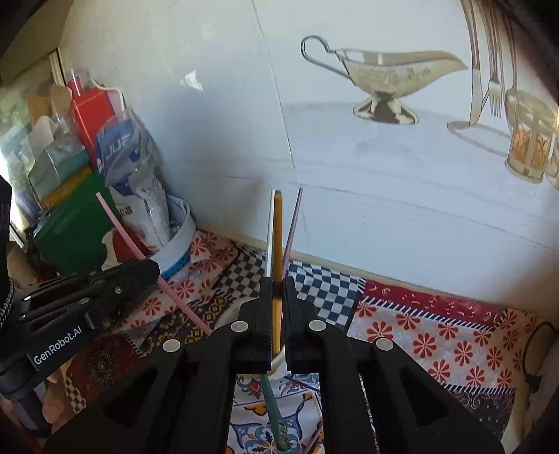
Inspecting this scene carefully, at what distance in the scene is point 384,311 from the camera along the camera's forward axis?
273mm

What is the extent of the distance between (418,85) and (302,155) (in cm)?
13.8

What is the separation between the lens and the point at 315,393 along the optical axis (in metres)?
0.216

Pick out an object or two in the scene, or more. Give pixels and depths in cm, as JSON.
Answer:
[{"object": "patterned tablecloth", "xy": [437, 335], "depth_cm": 21.5}, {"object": "teal-handled utensil", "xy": [276, 416], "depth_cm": 9.4}]

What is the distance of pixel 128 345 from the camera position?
30.9cm

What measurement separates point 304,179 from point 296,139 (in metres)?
0.048

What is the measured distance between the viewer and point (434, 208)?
0.166 metres

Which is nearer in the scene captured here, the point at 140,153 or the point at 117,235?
the point at 140,153

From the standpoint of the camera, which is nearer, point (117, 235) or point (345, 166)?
point (345, 166)

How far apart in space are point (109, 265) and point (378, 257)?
444 mm

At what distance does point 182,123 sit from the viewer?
0.270m

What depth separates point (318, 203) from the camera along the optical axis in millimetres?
251

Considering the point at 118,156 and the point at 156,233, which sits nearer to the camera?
the point at 118,156

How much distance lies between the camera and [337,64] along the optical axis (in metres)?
0.129

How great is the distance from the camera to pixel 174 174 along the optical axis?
0.379 metres

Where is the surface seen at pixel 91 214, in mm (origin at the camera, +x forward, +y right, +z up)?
(354, -404, 36)

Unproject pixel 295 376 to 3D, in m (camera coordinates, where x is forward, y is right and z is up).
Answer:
(0.238, 0.030, -0.194)

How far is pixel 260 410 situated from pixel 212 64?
0.421m
